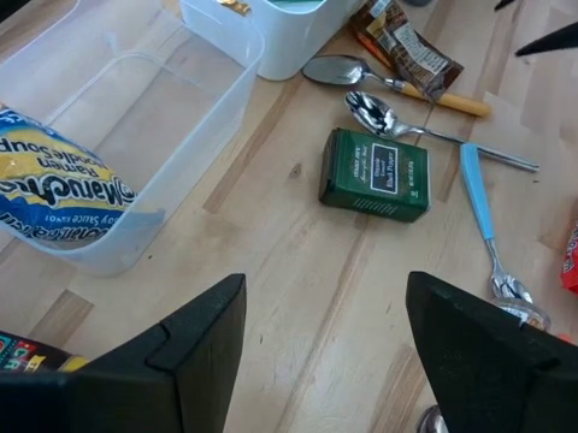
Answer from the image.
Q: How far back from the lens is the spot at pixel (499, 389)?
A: Approx. 66 millimeters.
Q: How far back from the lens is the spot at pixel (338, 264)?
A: Approx. 299 millimeters.
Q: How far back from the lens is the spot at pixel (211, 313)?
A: Approx. 79 millimeters.
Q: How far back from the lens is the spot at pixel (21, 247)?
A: Approx. 262 millimeters.
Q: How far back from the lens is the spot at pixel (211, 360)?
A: Approx. 74 millimeters.
